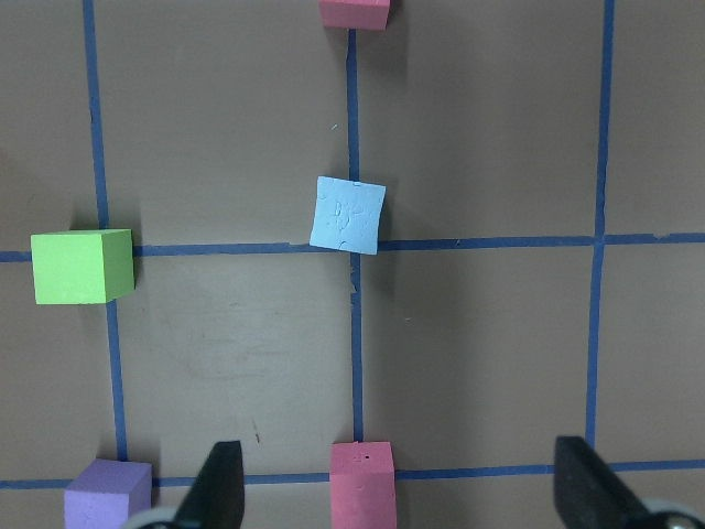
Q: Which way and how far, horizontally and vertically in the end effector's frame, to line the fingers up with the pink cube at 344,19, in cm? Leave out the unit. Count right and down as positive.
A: [-2.5, -24.1]
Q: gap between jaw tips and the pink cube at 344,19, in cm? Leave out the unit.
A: 40.2
